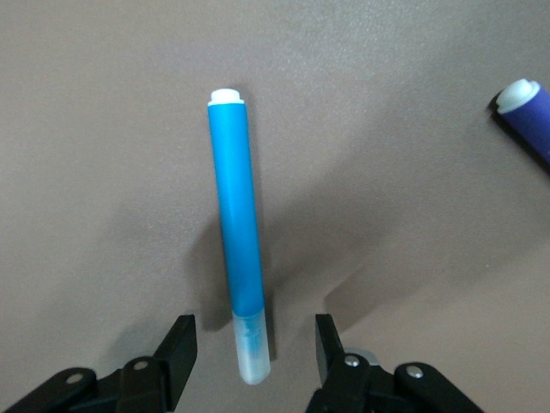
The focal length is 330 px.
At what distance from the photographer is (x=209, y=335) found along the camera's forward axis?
0.166 metres

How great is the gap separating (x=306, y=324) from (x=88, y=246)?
0.368ft

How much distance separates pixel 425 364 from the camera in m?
0.107

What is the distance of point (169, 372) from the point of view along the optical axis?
4.71 inches

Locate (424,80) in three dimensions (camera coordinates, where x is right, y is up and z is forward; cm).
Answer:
(6.1, 5.2, 13.6)

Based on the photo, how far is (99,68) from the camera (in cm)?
14.2

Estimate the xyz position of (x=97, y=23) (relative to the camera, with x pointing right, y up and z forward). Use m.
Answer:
(-0.076, 0.077, 0.139)

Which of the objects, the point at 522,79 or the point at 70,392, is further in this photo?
the point at 522,79

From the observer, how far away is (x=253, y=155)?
0.146m

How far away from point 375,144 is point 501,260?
7.8 centimetres

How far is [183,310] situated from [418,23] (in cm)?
16.4

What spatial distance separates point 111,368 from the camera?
0.173 metres

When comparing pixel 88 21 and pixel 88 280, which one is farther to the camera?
pixel 88 280

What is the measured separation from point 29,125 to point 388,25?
0.531ft

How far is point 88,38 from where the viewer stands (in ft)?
0.459

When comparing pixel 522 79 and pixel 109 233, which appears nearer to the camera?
pixel 522 79

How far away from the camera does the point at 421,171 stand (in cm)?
14.3

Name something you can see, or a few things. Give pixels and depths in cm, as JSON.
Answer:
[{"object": "blue marker", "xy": [236, 216], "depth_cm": 13.9}, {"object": "dark purple pen", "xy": [526, 116], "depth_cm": 12.6}]
